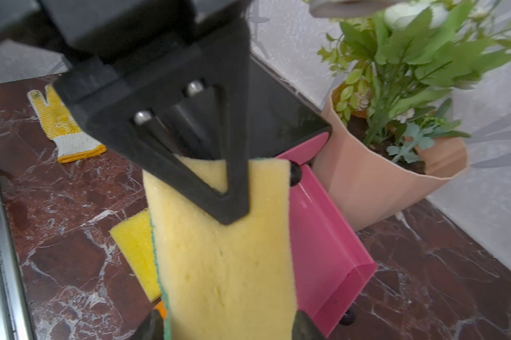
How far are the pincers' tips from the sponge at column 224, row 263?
23 mm
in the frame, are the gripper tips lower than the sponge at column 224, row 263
yes
